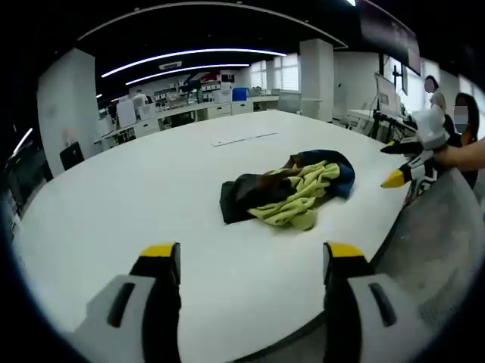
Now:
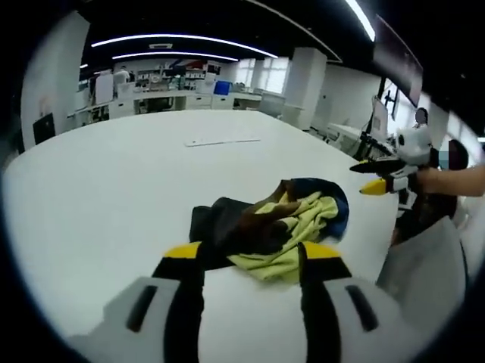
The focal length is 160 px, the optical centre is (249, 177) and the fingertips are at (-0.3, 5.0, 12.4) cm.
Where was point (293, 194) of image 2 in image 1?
[301, 164]
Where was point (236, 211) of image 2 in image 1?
[253, 179]
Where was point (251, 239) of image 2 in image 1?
[264, 195]
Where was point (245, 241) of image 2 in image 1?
[260, 198]
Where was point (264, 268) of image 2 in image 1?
[276, 215]
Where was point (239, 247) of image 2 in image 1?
[256, 203]
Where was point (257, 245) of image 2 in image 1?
[268, 197]
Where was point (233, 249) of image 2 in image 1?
[251, 205]
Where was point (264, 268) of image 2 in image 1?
[276, 214]
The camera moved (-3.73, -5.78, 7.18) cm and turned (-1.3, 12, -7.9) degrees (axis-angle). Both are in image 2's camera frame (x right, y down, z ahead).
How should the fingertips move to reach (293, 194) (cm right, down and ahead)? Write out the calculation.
Same point in image 1: (301, 164)
Lens distortion: small
Corrected for the turn = (301, 164) rotated by (1.3, -12, 7.9) degrees = (267, 166)
Parallax in y = 166 - 194 = -28 px
Pixels from centre = 166 - 177 = -11 px
Depth = (focal length · move down - pixels from centre · move ahead) / parallax = (160 · (-5.78) - (-11) · 7.18) / (-28) = (-924.8 - (-78.98)) / (-28) = -845.82 / (-28) = 30.2 cm
Right of the camera ≈ 8.5 cm
Down from the camera ≈ 3.3 cm
From the fingertips = (right, down, depth) - fingertips = (8.5, 3.3, 30.2) - (-0.3, 5.0, 12.4) = (8.8, -1.7, 17.8) cm
Between the fingers? no
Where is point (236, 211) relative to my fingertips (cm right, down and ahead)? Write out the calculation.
Same point in image 1: (253, 179)
Lens distortion: small
Corrected for the turn = (253, 179) rotated by (1.3, -12, 7.9) degrees = (219, 174)
Parallax in y = 174 - 211 = -37 px
Pixels from centre = 174 - 177 = -3 px
Depth = (focal length · move down - pixels from centre · move ahead) / parallax = (160 · (-5.78) - (-3) · 7.18) / (-37) = (-924.8 - (-21.54)) / (-37) = -903.26 / (-37) = 24.4 cm
Right of the camera = (x - centre x) · depth / focal length = (236 - 249) · 24.4 / 160 = -2.0 cm
Down from the camera = (y - centre y) · depth / focal length = (211 - 177) · 24.4 / 160 = 5.2 cm
From the fingertips = (right, down, depth) - fingertips = (-2.0, 5.2, 24.4) - (-0.3, 5.0, 12.4) = (-1.7, 0.2, 12.0) cm
Between the fingers? no
